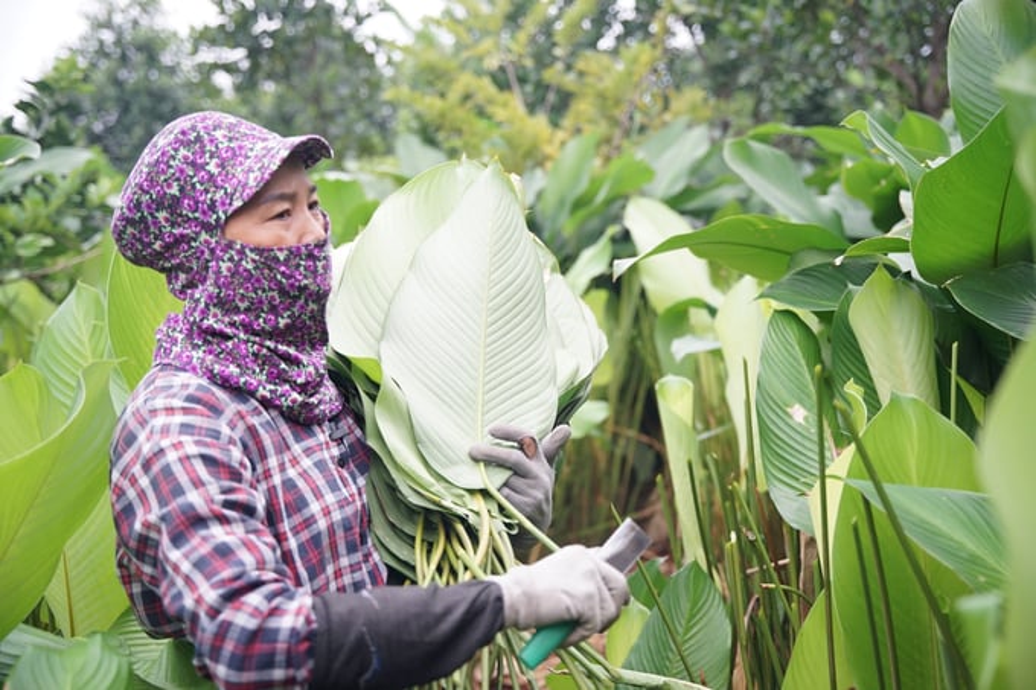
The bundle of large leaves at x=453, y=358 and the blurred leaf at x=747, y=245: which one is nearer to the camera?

Going with the bundle of large leaves.

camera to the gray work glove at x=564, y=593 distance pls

Around 1.71m.

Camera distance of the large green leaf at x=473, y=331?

Close to 2.05m.

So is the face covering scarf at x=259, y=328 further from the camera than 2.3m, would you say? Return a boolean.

False

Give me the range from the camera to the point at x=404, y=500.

Looks like 1.97m.

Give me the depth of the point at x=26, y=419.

Depth: 2.06m.

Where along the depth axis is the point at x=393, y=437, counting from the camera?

It's 1.95m away.

